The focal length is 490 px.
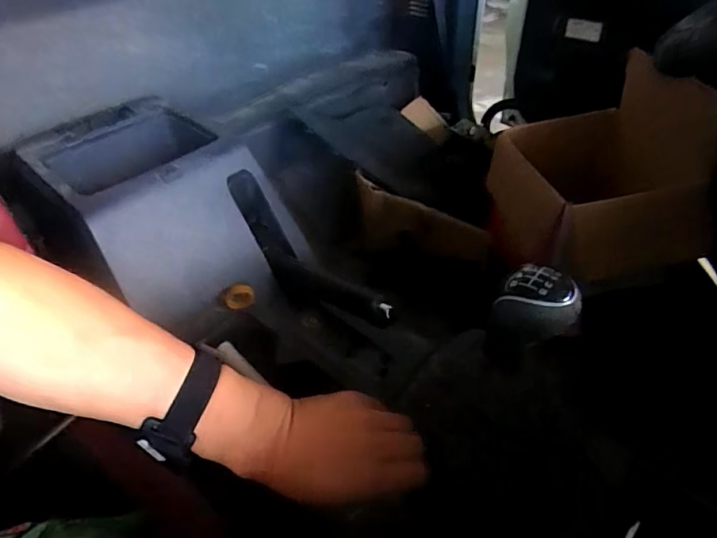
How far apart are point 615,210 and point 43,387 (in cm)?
66.0

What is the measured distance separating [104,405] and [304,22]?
32.51 inches

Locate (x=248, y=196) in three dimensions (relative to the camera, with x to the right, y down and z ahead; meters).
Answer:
(-0.139, -0.092, 0.613)

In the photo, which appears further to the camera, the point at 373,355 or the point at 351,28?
the point at 351,28

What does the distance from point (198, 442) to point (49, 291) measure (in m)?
0.135

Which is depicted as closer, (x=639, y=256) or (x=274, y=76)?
(x=639, y=256)

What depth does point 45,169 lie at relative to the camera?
0.546 metres

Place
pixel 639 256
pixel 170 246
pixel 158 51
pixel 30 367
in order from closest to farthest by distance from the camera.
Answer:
1. pixel 30 367
2. pixel 170 246
3. pixel 639 256
4. pixel 158 51

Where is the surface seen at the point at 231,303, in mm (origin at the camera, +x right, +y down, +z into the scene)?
(-149, 41, 570)

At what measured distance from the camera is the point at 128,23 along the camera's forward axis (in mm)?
725

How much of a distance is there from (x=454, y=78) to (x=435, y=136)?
0.208 meters

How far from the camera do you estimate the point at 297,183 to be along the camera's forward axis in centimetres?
92.8

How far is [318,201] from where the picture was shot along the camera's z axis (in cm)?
93.7

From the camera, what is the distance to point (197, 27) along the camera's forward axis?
0.812 metres

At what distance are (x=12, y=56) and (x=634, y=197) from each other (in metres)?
0.837

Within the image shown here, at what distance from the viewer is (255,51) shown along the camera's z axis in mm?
895

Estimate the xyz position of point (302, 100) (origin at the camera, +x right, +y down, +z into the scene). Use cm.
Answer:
(-10.9, -33.0, 95.0)

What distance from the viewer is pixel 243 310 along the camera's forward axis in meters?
0.572

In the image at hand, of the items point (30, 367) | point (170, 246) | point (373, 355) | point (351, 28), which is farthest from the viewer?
point (351, 28)

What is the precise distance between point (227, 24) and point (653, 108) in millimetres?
722

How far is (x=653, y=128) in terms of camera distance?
2.596 feet

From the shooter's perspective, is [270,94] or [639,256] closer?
[639,256]

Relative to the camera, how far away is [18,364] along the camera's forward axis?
0.275m
